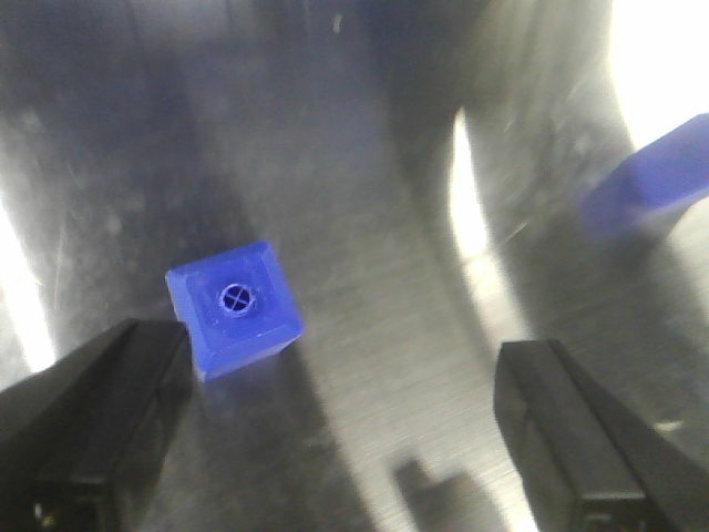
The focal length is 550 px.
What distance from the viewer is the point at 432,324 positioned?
309 mm

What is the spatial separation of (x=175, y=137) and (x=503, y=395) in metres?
0.249

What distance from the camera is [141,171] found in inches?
11.56

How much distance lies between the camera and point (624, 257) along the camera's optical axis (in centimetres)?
36.2

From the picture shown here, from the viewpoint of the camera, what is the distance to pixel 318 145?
32.6cm

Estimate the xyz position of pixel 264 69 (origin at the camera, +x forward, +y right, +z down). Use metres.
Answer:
(0.335, -0.046, -0.104)

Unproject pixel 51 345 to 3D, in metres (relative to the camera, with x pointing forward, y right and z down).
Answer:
(0.255, -0.133, 0.049)

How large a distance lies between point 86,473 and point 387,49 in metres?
0.337

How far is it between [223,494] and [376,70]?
261 mm

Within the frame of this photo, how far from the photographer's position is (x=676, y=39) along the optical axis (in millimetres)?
445

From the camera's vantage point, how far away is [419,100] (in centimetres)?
35.7

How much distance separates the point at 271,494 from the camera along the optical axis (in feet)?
0.853

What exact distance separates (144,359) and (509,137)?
32.1 centimetres

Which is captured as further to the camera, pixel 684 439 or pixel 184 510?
pixel 684 439

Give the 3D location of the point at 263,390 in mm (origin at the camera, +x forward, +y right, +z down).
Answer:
(274, -38, 75)

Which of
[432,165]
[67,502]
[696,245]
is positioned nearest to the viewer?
[67,502]

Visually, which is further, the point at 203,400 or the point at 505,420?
the point at 203,400

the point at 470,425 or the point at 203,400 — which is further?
the point at 470,425

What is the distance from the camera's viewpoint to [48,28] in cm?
30.7

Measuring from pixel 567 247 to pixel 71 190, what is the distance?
11.56 inches

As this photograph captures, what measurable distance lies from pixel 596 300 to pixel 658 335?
0.047m

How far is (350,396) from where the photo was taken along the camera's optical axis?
0.284 m

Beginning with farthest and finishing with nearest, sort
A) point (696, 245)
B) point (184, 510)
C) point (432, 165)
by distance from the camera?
point (696, 245)
point (432, 165)
point (184, 510)
